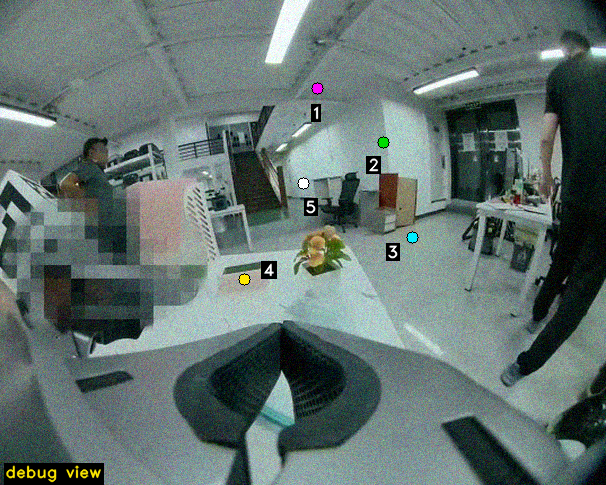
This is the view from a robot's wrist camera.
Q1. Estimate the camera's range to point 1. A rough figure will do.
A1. 257 centimeters.

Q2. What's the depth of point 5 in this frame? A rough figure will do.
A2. 510 centimeters.

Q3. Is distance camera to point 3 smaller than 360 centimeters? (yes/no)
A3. Yes.

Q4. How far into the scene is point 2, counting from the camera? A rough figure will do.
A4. 272 centimeters.

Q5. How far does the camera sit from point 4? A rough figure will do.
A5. 42 centimeters.

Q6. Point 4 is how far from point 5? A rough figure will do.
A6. 506 centimeters.

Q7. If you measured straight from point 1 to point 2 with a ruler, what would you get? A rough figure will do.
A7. 162 centimeters.

